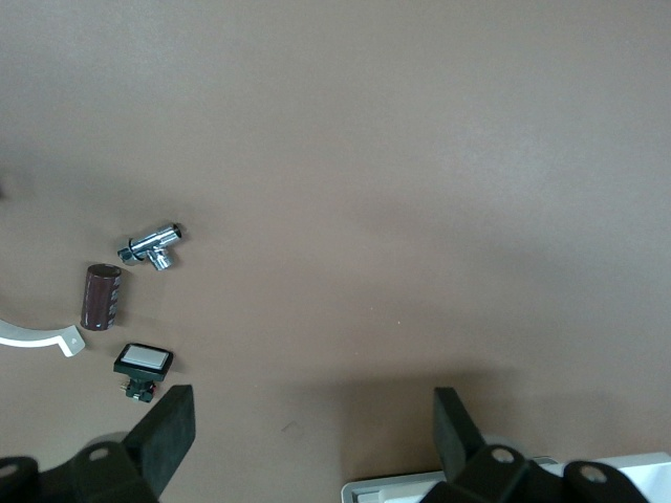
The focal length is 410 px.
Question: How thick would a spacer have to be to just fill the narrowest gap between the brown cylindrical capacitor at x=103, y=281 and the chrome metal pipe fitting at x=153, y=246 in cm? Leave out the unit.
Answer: 1.3

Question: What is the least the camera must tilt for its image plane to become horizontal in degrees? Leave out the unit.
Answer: 18

